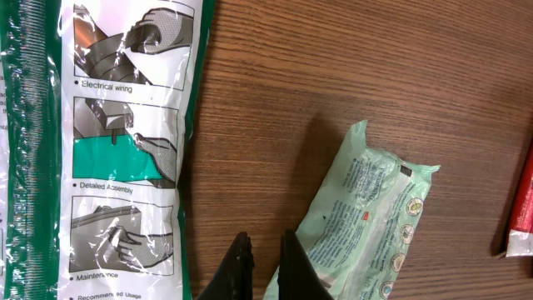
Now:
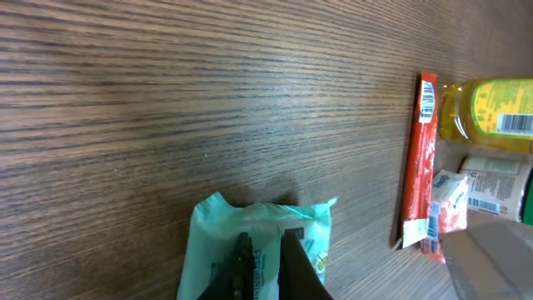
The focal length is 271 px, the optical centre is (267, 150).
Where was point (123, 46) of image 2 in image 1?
[324, 37]
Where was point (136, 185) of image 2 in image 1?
[312, 112]
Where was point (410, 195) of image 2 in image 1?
[521, 205]
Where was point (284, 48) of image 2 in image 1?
[413, 51]
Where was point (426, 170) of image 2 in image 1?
out of view
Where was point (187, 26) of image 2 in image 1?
[356, 30]
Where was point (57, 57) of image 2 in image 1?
[297, 39]
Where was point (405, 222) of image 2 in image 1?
[513, 232]
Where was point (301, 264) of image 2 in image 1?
on the gripper
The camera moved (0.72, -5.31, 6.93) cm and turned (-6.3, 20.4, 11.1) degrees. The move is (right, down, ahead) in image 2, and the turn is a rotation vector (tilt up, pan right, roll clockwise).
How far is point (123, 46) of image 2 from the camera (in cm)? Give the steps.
Same point in image 1: (324, 37)
Lens distortion: small
Without the rotation = (324, 37) rotated by (6.3, -20.4, -11.1) degrees = (200, 0)
Parallax in x = 200 - 123 = 77 px
Pixels from centre = 200 - 267 = -67 px
Depth = (focal length · move right - pixels from centre · move ahead) / parallax = (271 · 0.72 - (-67) · 6.93) / 77 = (195.12 - (-464.31)) / 77 = 659.43 / 77 = 8.6 cm
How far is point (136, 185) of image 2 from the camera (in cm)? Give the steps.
Same point in image 1: (312, 112)
Lens distortion: small
Without the rotation = (312, 112) rotated by (6.3, -20.4, -11.1) degrees = (203, 82)
Parallax in y = 82 - 185 = -103 px
Pixels from centre = 82 - 150 = -68 px
Depth = (focal length · move down - pixels from centre · move ahead) / parallax = (271 · (-5.31) - (-68) · 6.93) / (-103) = (-1439.01 - (-471.24)) / (-103) = -967.77 / (-103) = 9.4 cm
